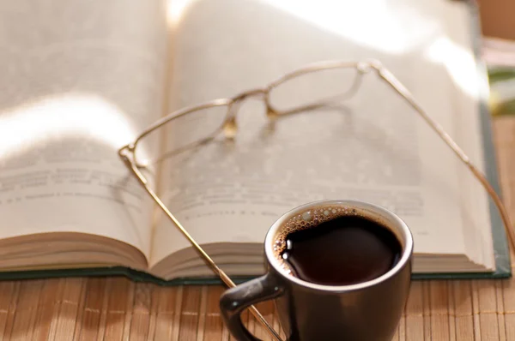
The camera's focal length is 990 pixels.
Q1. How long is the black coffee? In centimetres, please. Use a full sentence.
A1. The longest visible dimension of the black coffee is 5.5 cm.

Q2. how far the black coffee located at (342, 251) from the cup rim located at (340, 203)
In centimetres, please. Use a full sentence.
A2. distance from the black coffee located at (342, 251) to the cup rim located at (340, 203) is roughly 2.3 cm

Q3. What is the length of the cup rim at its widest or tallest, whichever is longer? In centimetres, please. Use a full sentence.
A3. Based on the photo, the length of the cup rim is estimated at 6.5 cm.

